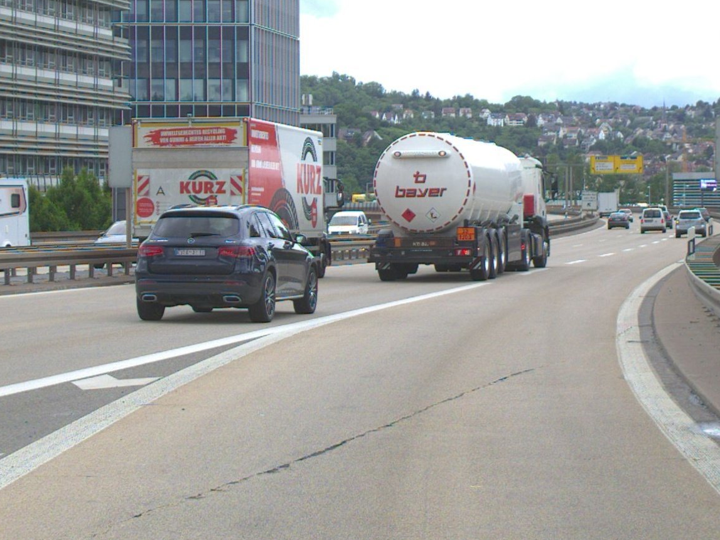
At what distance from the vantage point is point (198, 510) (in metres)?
11.4

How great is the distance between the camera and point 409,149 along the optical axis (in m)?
47.8

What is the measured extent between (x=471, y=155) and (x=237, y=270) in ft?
64.9

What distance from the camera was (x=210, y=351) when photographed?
930 inches

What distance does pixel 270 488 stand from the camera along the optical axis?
1232cm

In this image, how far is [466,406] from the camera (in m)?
17.6

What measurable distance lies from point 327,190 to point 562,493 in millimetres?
37958

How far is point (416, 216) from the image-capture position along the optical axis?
47942 millimetres

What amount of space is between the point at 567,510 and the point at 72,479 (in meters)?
2.89

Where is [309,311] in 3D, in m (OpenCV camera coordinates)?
(-0.75, 0.61, 31.96)

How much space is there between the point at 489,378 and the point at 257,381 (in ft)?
7.60

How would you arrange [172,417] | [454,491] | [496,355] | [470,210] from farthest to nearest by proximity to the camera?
[470,210]
[496,355]
[172,417]
[454,491]

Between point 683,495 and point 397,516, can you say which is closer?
point 397,516

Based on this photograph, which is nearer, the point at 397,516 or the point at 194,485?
the point at 397,516

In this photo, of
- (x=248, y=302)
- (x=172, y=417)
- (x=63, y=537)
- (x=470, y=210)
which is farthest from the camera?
(x=470, y=210)

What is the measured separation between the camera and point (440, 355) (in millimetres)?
23271

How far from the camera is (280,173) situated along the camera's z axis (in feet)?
150

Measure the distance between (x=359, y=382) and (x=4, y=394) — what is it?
3516 mm

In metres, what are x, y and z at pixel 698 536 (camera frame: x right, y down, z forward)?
(1.69, 1.32, 10.82)

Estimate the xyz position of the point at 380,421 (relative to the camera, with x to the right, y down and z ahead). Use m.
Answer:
(0.15, 1.14, 16.34)

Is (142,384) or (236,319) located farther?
(236,319)

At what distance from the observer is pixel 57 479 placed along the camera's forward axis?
12.4 m

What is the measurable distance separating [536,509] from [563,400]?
22.7 ft
